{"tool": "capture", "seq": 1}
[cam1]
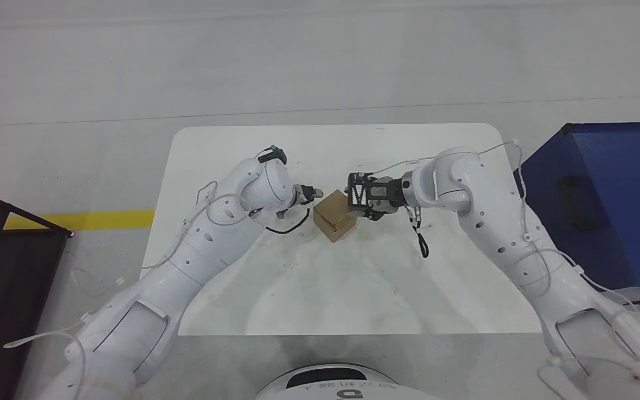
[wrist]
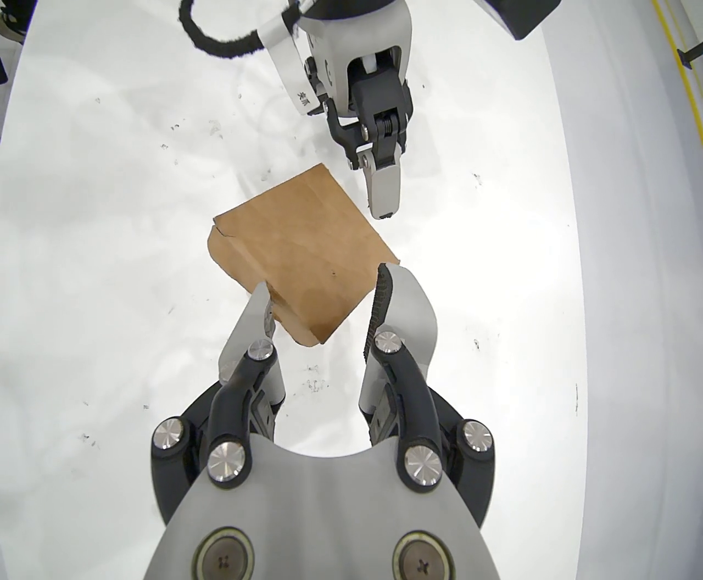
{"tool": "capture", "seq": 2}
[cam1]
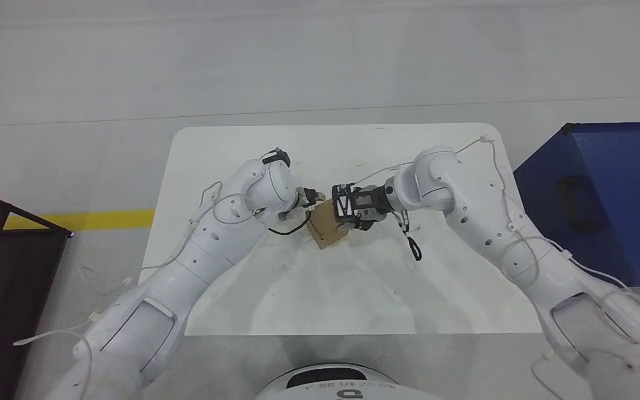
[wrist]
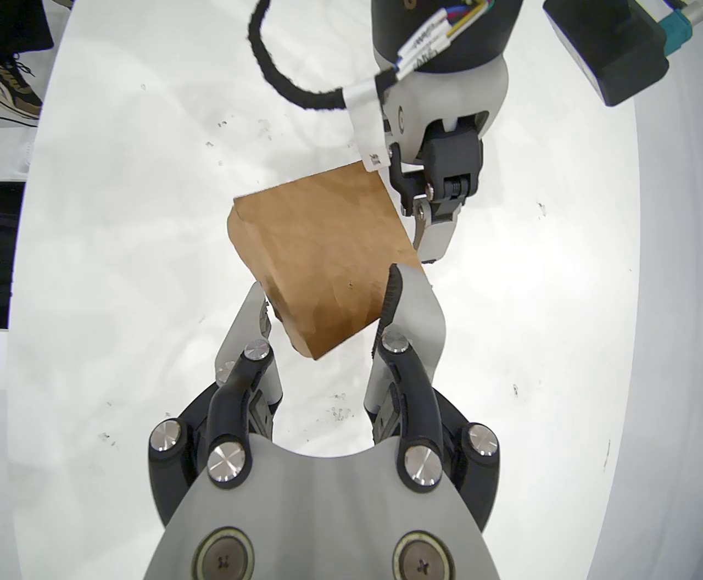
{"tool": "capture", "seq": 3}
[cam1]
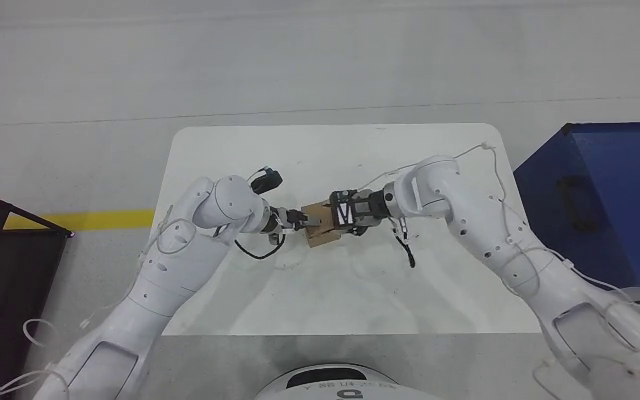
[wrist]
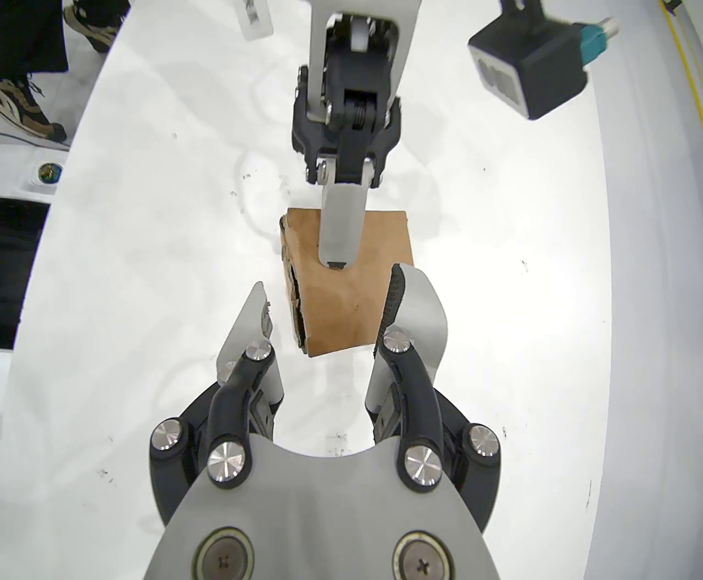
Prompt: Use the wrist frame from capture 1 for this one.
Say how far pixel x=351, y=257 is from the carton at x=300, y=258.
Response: ~0.026 m

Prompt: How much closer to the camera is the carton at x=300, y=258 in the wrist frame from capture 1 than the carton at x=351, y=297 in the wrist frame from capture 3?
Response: 0.033 m

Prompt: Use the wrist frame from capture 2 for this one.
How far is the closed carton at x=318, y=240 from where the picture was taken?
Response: ~0.121 m

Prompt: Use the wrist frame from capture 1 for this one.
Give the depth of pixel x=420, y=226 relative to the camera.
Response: ~0.261 m

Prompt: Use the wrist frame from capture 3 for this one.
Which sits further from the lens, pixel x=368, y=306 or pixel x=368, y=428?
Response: Pixel x=368, y=428

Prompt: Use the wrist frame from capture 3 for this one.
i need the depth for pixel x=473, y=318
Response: ~0.263 m

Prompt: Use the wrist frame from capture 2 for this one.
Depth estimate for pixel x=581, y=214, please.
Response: ~0.247 m

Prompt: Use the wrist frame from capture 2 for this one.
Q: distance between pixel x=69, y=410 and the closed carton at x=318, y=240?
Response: ~0.246 m

